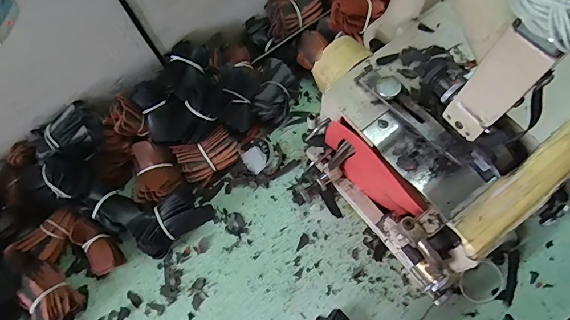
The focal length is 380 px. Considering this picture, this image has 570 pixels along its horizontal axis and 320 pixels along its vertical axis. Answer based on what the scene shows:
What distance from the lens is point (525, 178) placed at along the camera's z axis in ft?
1.156

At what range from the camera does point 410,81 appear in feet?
1.283

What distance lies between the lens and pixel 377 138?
37.0 cm

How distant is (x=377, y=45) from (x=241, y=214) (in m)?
0.278

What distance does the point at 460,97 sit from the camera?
0.297m

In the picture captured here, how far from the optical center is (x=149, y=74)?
0.528 m

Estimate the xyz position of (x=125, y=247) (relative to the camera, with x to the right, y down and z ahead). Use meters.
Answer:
(-0.202, 0.112, 0.485)

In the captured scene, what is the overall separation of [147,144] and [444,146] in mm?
348

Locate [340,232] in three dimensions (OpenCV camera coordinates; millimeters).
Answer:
(69, 92, 482)

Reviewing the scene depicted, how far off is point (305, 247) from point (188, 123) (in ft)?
0.692

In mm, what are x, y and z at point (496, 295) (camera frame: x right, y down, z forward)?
(248, 159, 450)

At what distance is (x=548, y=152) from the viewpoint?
359mm

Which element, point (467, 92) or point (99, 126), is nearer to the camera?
point (467, 92)

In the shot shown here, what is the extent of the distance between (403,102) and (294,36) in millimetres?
249

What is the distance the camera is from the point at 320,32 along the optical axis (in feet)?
1.859

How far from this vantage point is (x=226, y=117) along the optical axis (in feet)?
1.593

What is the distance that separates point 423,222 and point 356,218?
134 millimetres

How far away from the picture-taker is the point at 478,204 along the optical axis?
1.128ft

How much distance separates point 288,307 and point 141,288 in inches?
7.13

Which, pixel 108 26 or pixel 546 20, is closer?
pixel 546 20

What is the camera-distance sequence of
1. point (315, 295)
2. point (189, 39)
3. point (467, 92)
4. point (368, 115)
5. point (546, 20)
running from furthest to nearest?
point (189, 39)
point (315, 295)
point (368, 115)
point (467, 92)
point (546, 20)

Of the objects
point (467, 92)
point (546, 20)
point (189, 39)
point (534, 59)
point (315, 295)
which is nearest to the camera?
point (546, 20)

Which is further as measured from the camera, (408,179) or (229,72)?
(229,72)
